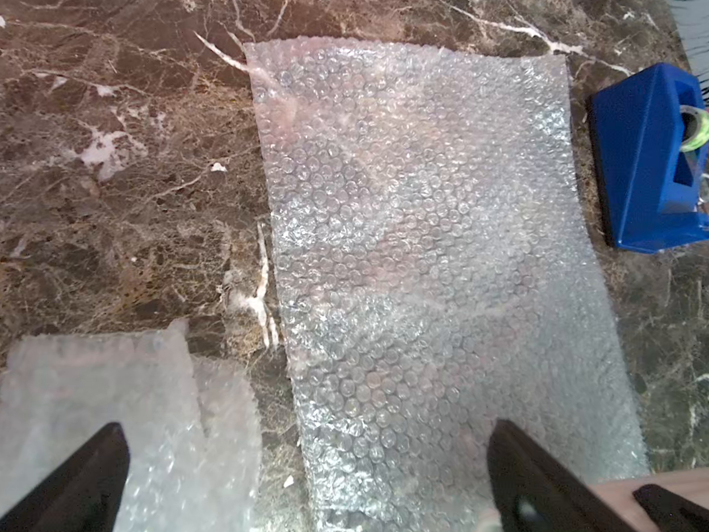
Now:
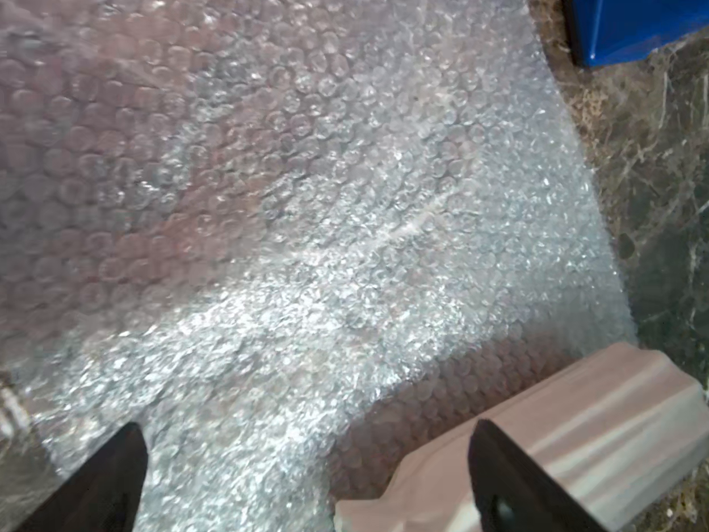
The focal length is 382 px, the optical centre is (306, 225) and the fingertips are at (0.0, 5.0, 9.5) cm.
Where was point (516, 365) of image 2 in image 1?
[556, 438]
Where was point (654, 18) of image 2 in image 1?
[660, 227]
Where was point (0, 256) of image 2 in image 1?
[291, 243]
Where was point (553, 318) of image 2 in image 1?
[581, 412]
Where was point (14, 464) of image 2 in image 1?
[264, 365]
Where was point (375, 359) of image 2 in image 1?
[468, 387]
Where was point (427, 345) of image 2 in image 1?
[499, 393]
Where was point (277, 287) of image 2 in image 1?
[418, 316]
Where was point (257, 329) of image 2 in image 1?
[403, 338]
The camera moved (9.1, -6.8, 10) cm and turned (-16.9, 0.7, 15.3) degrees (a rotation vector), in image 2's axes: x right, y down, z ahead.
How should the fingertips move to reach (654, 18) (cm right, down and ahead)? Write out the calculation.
Same point in image 1: (660, 227)
Lens distortion: small
With the camera's turn undone = (660, 227) rotated by (16.9, -0.7, -15.3) degrees = (652, 11)
Disparity in y = 11 - 18 = -7 px, too small to triangulate
Depth by eye ≈ 20.6 cm
Right of the camera ≈ 18.9 cm
Down from the camera ≈ -10.5 cm
From the fingertips = (right, down, depth) - fingertips = (18.9, -10.5, 20.6) - (0.0, 5.0, 9.5) = (18.9, -15.5, 11.1) cm
Between the fingers? no
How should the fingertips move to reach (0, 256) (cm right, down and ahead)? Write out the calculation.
Same point in image 1: (291, 243)
Lens distortion: small
With the camera's turn undone = (291, 243) rotated by (16.9, -0.7, -15.3) degrees = (276, 134)
Disparity in x = 276 - 0 = 276 px
Pixels from centre = 276 - 306 = -30 px
Depth = (focal length * move right - pixels from centre * move ahead) / disparity = (382 * 9.1 - (-30) * 10) / 276 = (3476.2 - (-300)) / 276 = 3776.2 / 276 = 13.7 cm
Right of the camera = (x - centre x) * depth / focal length = (0 - 306) * 13.7 / 382 = -11.0 cm
Down from the camera = (y - centre y) * depth / focal length = (256 - 225) * 13.7 / 382 = 1.1 cm
From the fingertips = (right, down, depth) - fingertips = (-11.0, 1.1, 13.7) - (0.0, 5.0, 9.5) = (-11.0, -3.9, 4.2) cm
Between the fingers? no
